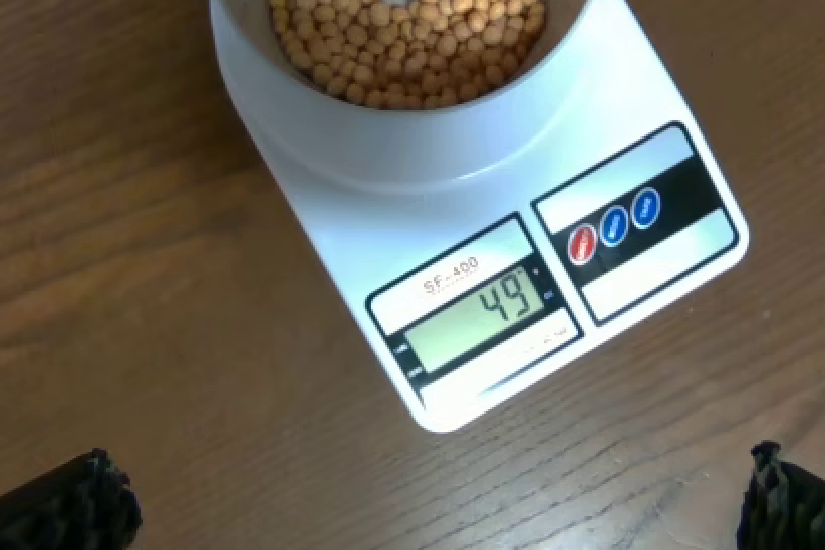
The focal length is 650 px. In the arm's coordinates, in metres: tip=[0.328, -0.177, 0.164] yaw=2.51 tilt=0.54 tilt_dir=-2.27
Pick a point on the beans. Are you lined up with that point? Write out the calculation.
Beans: at (406, 7)
Spot straight below the gripper: (419, 392)
Gap right in the image: about -0.006 m
Gap up in the image: about 0.135 m
Image right, in the arm's axes = (cos(yaw), sin(yaw)) = (cos(2.51), sin(2.51)) = (-0.807, 0.590)
Image up, in the arm's axes = (-sin(yaw), cos(yaw)) = (-0.590, -0.807)
Move = gap right * image right + gap up * image up = -0.006 * (-0.807, 0.590) + 0.135 * (-0.590, -0.807) = (-0.075, -0.112) m
New position = tip + move = (0.328, -0.177) + (-0.075, -0.112) = (0.253, -0.289) m
Length of the move = sqrt((-0.075)^2 + (-0.112)^2) = 0.135 m
Lined up (within 0.02 m)? 0.135 >= 0.02, so no
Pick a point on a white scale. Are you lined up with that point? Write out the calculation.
White scale: at (557, 308)
Spot straight below the gripper: (419, 392)
Gap right in the image: about 0.053 m
Gap up in the image: about 0.033 m
Image right, in the arm's axes = (cos(yaw), sin(yaw)) = (cos(2.51), sin(2.51)) = (-0.807, 0.590)
Image up, in the arm's axes = (-sin(yaw), cos(yaw)) = (-0.590, -0.807)
Move = gap right * image right + gap up * image up = 0.053 * (-0.807, 0.590) + 0.033 * (-0.590, -0.807) = (-0.062, 0.005) m
New position = tip + move = (0.328, -0.177) + (-0.062, 0.005) = (0.266, -0.172) m
Length of the move = sqrt((-0.062)^2 + 0.005^2) = 0.062 m
Lined up (within 0.02 m)? 0.062 >= 0.02, so no
